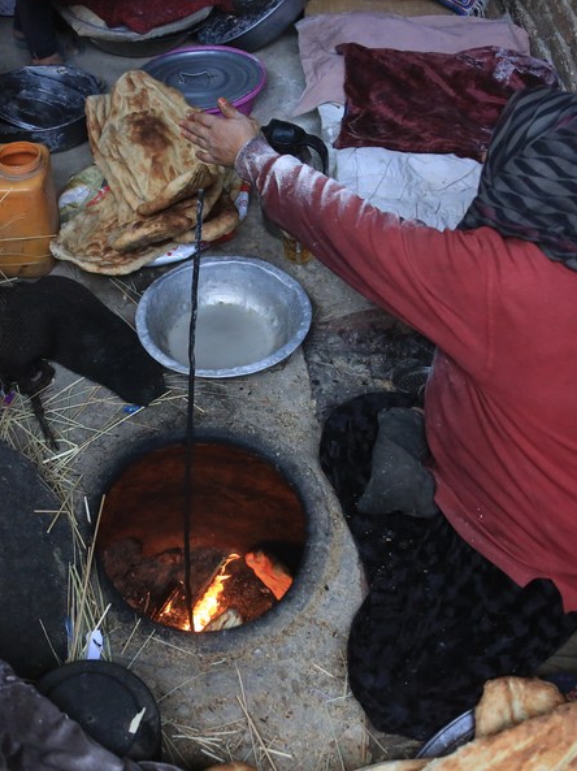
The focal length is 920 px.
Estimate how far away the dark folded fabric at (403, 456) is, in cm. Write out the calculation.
Opposite edges: (398, 407), (398, 513)
Real size: about 29.8 cm
Size in the image = 513 - 407 = 106 px
Distance = focal length * real size / size in the image = 920 * 29.8 / 106 = 258.6 cm
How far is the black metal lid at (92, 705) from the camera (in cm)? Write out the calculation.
Opposite edges: (58, 667), (160, 757)
Real size: about 32.1 cm
Size in the image = sqrt((160 - 58)^2 + (757 - 667)^2) = 136 px
Distance = focal length * real size / size in the image = 920 * 32.1 / 136 = 217.1 cm
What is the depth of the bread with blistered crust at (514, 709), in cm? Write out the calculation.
Opposite edges: (474, 735), (565, 697)
Real size: about 21.8 cm
Size in the image = sqrt((565 - 474)^2 + (735 - 697)^2) = 99 px
Distance = focal length * real size / size in the image = 920 * 21.8 / 99 = 202.6 cm
